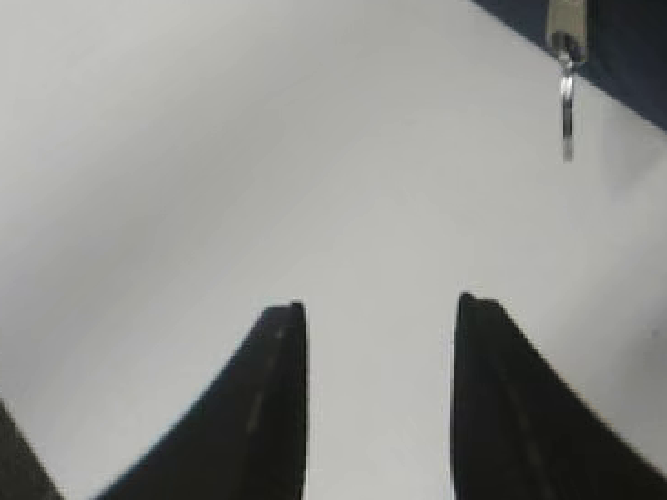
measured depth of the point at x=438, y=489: 9 in
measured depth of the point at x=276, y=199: 11 in
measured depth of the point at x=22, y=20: 13 in
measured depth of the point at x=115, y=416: 10 in
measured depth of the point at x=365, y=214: 10 in
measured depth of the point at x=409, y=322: 10 in
